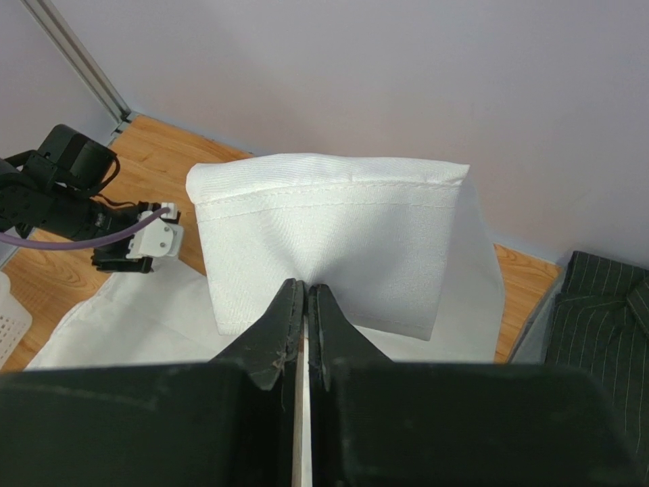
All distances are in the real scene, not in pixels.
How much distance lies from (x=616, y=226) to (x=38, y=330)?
0.808 meters

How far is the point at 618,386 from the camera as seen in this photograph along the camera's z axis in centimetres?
46.5

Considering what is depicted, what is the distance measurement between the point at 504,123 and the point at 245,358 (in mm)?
441

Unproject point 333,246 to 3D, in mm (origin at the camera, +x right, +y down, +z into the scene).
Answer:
(3, 1, 147)

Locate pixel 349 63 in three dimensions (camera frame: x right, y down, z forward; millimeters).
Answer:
(28, -201, 485)

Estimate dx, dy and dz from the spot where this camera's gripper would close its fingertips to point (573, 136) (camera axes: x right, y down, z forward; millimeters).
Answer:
(244, -119, 271)

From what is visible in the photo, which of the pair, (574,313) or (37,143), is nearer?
(574,313)

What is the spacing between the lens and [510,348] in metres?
0.548

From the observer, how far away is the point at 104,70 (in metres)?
0.817

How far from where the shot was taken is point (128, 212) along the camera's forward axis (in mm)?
554

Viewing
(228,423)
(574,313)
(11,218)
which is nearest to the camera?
(228,423)

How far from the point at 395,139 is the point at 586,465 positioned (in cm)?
55.0

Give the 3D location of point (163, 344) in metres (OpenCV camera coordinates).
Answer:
(-0.233, 0.146, 0.621)

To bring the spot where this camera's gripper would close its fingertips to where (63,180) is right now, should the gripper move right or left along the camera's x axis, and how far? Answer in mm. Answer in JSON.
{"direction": "left", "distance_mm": 289}

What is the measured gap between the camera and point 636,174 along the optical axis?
42.3 centimetres

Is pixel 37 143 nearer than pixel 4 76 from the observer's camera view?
No

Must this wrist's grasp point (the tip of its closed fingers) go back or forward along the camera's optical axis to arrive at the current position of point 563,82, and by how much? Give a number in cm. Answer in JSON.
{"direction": "forward", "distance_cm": 23.2}

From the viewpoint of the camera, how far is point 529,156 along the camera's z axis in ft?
1.538

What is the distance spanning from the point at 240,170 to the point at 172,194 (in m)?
0.649

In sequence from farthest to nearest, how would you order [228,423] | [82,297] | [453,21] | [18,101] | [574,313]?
1. [18,101]
2. [82,297]
3. [574,313]
4. [453,21]
5. [228,423]

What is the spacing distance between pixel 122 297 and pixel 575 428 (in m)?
0.723

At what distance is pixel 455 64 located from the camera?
42.0 cm

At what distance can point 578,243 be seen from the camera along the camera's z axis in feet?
1.790

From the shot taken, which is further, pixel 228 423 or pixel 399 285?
pixel 399 285

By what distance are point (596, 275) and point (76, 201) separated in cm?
62.1

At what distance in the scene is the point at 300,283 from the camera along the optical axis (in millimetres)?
145

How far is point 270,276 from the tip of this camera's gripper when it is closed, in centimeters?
1.6
